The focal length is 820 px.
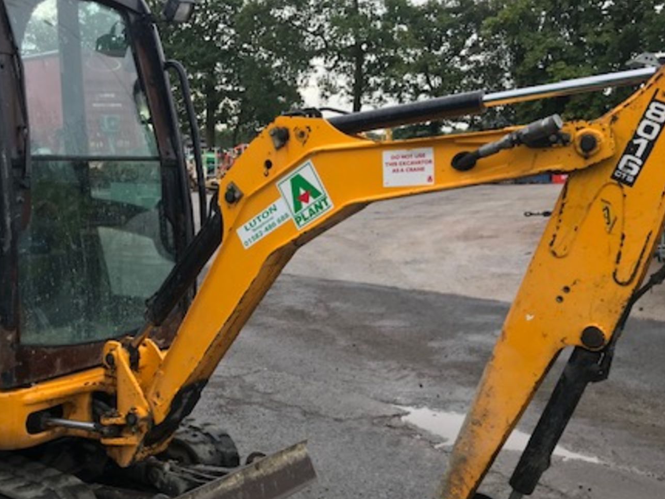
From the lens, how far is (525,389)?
275 cm

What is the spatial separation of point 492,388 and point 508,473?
2591 mm

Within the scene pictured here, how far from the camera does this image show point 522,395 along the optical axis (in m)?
2.76

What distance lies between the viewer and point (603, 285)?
8.66 feet

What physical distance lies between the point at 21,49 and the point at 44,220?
0.77 metres

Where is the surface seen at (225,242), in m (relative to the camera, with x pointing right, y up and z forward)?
(-0.44, 0.03, 3.31)

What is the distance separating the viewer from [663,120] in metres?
2.54

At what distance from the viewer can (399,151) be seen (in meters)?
2.90

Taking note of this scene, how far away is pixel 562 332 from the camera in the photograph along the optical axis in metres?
2.70

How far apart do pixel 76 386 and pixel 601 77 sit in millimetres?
2520

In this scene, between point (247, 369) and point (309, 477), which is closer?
point (309, 477)

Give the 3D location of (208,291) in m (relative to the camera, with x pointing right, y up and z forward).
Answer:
(-0.52, -0.18, 3.39)

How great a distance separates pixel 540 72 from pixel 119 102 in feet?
122

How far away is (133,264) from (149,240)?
0.53ft

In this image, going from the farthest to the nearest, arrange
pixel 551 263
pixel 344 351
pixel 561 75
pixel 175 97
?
pixel 561 75 > pixel 344 351 > pixel 175 97 > pixel 551 263

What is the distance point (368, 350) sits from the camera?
27.7ft

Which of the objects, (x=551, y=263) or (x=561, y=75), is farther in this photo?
(x=561, y=75)

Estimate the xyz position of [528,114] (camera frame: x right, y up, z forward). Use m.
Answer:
(5.03, 3.47, 21.73)

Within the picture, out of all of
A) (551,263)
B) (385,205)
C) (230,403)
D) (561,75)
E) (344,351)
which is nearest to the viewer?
(551,263)

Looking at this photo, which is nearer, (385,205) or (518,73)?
(385,205)

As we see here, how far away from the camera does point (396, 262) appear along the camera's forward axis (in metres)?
14.4

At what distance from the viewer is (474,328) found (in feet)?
30.9

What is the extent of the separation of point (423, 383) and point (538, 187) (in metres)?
19.2
